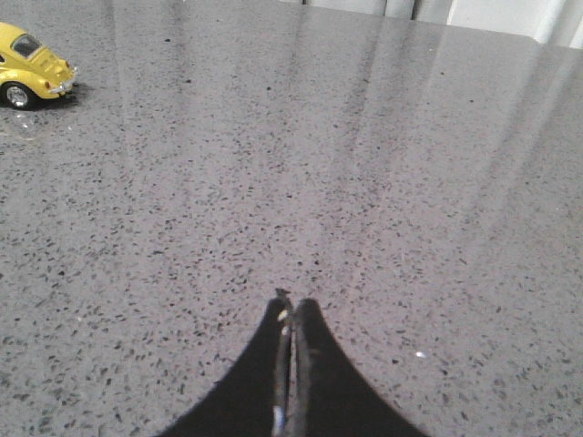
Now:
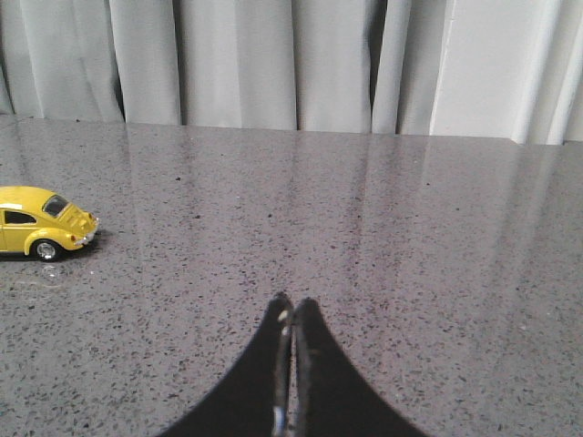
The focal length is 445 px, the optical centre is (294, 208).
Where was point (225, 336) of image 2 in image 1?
[216, 201]
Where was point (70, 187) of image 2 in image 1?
[45, 36]
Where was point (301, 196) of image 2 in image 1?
[304, 72]
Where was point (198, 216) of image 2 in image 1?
[188, 80]
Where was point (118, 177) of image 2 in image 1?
[100, 31]
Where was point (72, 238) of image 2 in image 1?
[46, 85]
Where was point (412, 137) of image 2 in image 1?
[428, 24]
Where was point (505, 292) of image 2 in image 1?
[514, 185]
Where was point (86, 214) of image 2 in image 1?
[63, 61]
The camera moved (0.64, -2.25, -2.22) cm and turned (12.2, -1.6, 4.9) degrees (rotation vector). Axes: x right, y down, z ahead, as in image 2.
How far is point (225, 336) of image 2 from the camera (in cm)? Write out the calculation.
Same point in image 1: (216, 201)
Lens distortion: small
With the camera's turn undone = (216, 201) rotated by (-12.2, 1.6, -4.9) degrees = (231, 303)
Disparity in y = 303 - 336 = -33 px
Pixels from centre = 303 - 208 = 95 px
Depth = (focal length * move down - pixels from centre * move ahead) / disparity = (445 * (-2.25) - 95 * (-2.22)) / (-33) = (-1001.25 - (-210.9)) / (-33) = -790.35 / (-33) = 23.9 cm
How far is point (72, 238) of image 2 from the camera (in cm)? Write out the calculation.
Same point in image 1: (46, 85)
Lens distortion: small
With the camera's turn undone = (46, 85) rotated by (-12.2, 1.6, -4.9) degrees = (64, 204)
Disparity in y = 204 - 238 = -34 px
Pixels from centre = 204 - 208 = -4 px
Depth = (focal length * move down - pixels from centre * move ahead) / disparity = (445 * (-2.25) - (-4) * (-2.22)) / (-34) = (-1001.25 - 8.88) / (-34) = -1010.13 / (-34) = 29.7 cm
